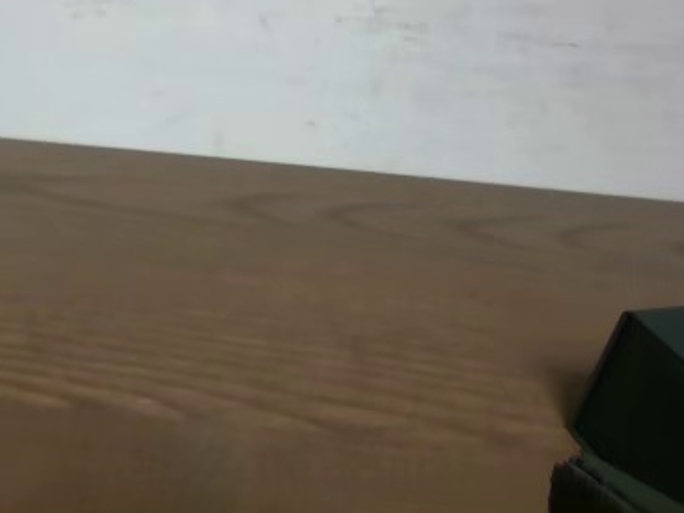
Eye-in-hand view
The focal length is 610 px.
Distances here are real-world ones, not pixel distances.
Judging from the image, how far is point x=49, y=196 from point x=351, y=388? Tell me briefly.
Around 12.6 in, point to point.

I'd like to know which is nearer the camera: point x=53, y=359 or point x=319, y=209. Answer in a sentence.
The closer one is point x=53, y=359.

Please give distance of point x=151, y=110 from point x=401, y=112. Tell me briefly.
About 9.5 in, straight-line.

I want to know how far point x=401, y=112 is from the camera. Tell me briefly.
Estimated at 23.5 in.

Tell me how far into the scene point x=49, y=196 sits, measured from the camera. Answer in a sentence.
Its depth is about 19.4 in.

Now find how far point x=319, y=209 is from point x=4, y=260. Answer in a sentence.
The distance is about 10.3 in.

